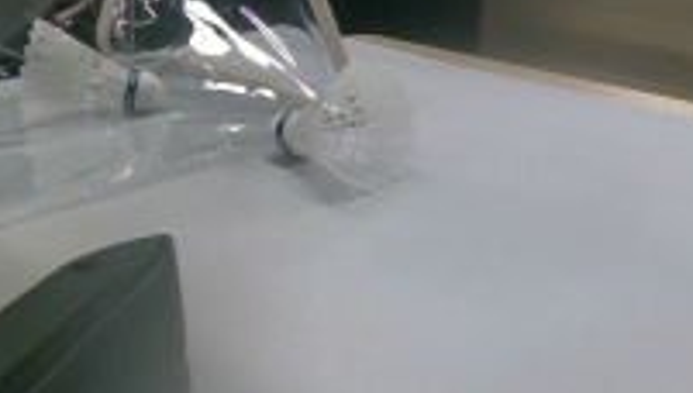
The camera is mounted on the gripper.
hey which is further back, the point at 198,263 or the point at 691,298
The point at 198,263 is further.
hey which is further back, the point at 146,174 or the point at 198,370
The point at 146,174 is further.
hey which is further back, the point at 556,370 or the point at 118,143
The point at 118,143 is further.
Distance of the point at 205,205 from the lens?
It's roughly 37.4 cm from the lens.
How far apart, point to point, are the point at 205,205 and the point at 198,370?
That's roughly 13.3 cm.
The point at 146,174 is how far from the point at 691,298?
I'd say 28.0 cm.
